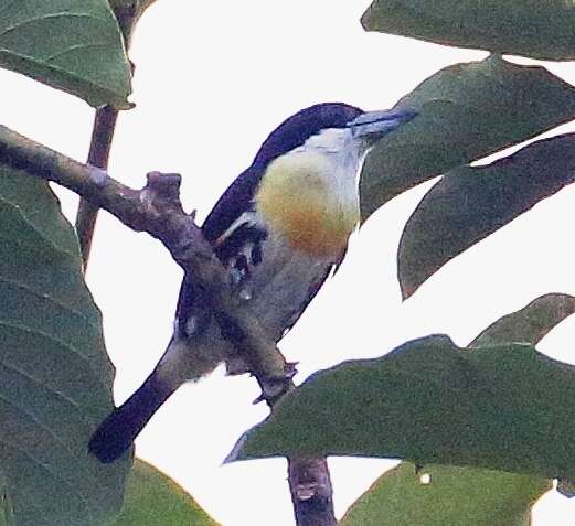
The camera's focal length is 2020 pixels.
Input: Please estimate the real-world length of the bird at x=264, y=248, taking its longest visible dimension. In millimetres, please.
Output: About 155 millimetres.
